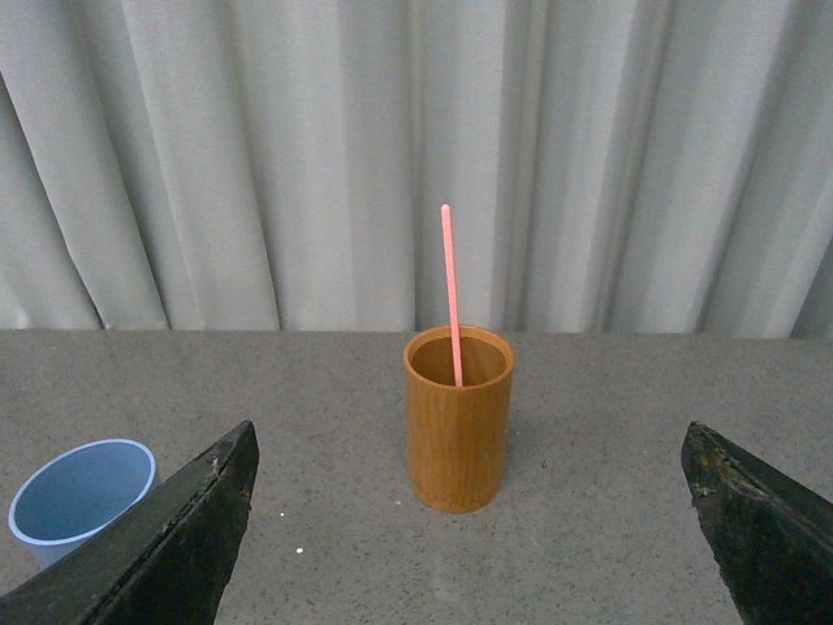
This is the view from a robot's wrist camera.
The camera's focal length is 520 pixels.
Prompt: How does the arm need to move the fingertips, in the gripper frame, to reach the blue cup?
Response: Move 23.2 cm to the left, 20.0 cm down and 16.3 cm forward.

